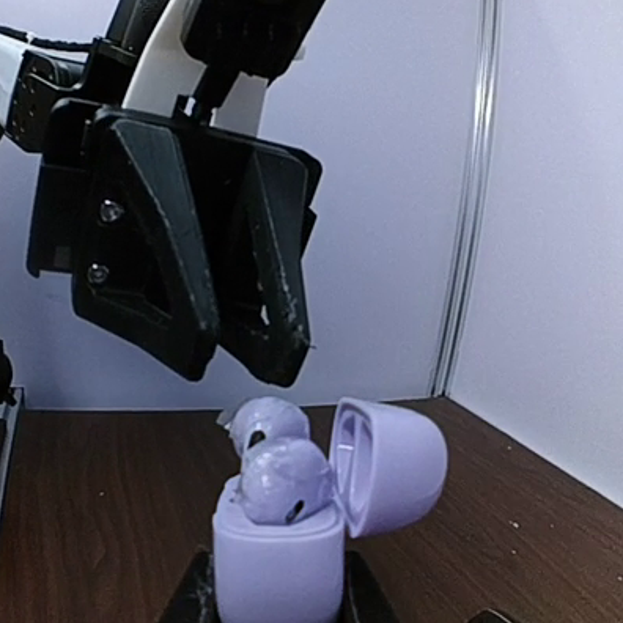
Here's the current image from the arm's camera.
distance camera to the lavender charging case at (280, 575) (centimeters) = 6.8
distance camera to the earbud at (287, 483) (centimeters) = 7.4
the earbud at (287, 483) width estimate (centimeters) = 1.4
